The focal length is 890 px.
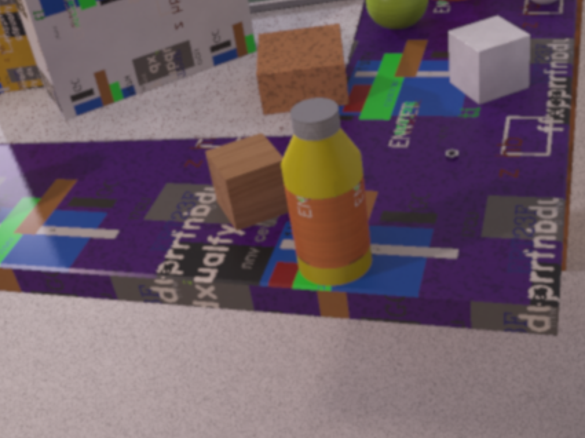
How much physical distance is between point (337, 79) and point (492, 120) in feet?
0.454

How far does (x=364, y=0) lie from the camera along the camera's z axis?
986mm

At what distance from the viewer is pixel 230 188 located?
2.133 ft

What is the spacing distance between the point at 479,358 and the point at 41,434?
77.5cm

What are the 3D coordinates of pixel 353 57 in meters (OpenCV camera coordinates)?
(0.059, -0.158, 0.880)

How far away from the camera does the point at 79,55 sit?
82.9cm

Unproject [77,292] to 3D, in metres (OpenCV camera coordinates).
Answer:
(-0.162, 0.056, 0.674)

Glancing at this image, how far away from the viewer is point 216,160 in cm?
66.8

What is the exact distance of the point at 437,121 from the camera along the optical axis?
0.759m

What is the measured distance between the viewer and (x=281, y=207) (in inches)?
26.65

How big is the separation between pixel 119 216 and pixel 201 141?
0.388 feet

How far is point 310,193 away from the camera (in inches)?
22.15

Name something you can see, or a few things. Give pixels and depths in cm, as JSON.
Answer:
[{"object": "box", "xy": [128, 4], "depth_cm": 82.9}, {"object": "bottle", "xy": [325, 196], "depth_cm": 56.2}]

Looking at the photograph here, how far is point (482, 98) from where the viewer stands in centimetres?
77.1
